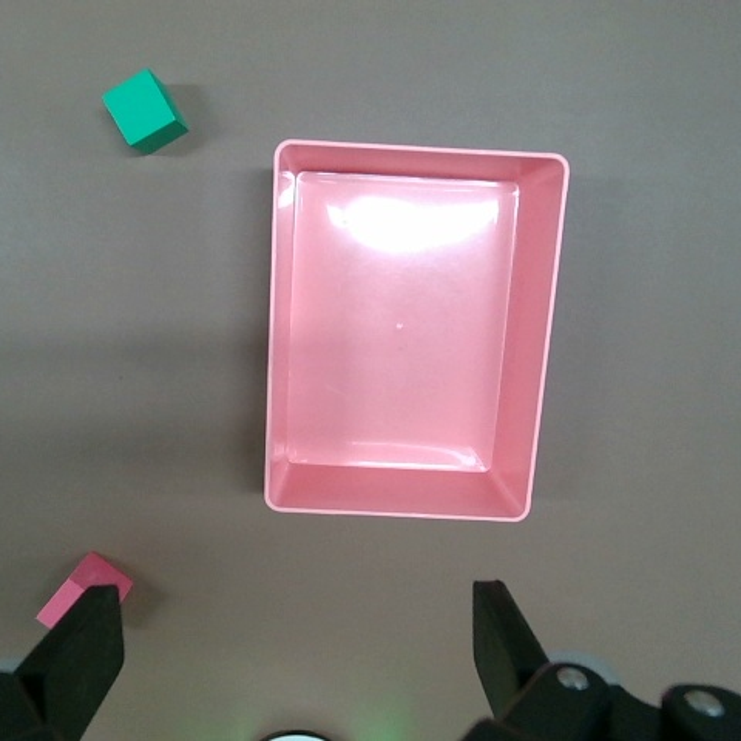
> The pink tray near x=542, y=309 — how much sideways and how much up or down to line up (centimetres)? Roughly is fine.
right 19 / up 7
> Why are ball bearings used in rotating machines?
Ball bearings reduce friction between moving parts so that they turn more smoothly.
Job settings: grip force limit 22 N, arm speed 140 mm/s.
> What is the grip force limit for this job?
22 N
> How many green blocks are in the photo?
One green block
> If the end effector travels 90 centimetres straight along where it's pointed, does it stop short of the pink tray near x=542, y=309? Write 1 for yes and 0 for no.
0
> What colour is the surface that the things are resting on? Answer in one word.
Grey
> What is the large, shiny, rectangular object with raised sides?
It is an empty pink plastic tray.
